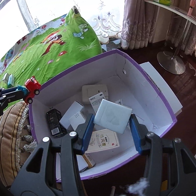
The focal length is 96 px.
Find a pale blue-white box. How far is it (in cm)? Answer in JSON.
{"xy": [112, 117], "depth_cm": 11.1}
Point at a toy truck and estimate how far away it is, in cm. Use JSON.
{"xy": [31, 89], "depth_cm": 14.3}
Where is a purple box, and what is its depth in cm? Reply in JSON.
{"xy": [156, 89], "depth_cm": 19.0}
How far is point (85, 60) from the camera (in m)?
0.23
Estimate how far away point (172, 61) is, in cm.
100.6
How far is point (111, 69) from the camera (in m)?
0.32
